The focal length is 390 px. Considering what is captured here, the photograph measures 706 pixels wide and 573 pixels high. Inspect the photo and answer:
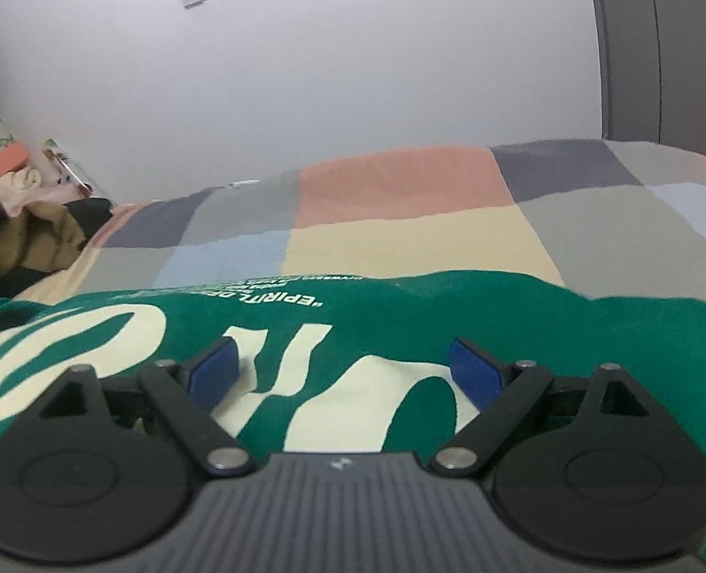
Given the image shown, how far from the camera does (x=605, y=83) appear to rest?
1.161 metres

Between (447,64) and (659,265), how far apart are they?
1.286 m

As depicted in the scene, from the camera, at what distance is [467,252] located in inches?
12.76

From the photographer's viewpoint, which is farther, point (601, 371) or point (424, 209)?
point (424, 209)

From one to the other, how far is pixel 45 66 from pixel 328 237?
1994mm

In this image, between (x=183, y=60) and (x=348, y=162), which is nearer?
(x=348, y=162)

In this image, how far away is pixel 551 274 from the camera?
0.275 metres

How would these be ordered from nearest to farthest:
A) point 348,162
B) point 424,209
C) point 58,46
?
point 424,209
point 348,162
point 58,46

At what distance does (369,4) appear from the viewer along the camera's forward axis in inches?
45.06

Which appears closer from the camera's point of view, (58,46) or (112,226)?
(112,226)

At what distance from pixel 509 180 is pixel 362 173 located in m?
0.180

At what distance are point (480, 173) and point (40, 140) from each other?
7.173 feet

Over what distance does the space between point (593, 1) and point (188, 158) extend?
5.988 ft

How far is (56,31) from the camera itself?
1153 millimetres

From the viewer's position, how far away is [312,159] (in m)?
1.512

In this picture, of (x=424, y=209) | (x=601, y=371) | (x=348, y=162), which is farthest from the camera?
(x=348, y=162)

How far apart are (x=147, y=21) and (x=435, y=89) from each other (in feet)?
4.004

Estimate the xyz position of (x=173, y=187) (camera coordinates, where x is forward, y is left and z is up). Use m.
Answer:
(1.619, 0.815, 0.440)

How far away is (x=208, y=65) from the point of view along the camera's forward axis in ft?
4.267

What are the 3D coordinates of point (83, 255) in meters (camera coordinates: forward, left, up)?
(0.493, 0.408, 0.039)

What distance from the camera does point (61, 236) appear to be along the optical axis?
0.489 metres

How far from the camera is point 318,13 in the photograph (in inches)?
46.36

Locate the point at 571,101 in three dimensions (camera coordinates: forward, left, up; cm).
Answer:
(125.7, -87.3, 71.4)
